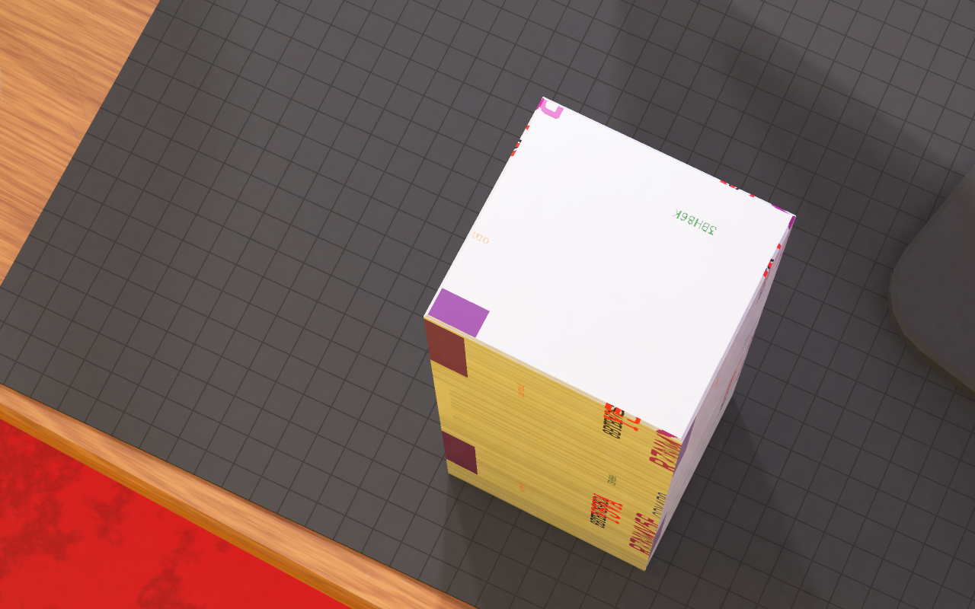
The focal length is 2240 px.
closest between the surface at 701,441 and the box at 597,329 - The box at 597,329.
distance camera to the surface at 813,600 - 74 cm.
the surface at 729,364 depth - 61 cm.
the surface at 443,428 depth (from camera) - 69 cm.
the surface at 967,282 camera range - 76 cm.
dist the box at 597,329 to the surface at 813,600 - 21 cm.
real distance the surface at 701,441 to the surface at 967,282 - 13 cm.
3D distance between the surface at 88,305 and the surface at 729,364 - 26 cm.
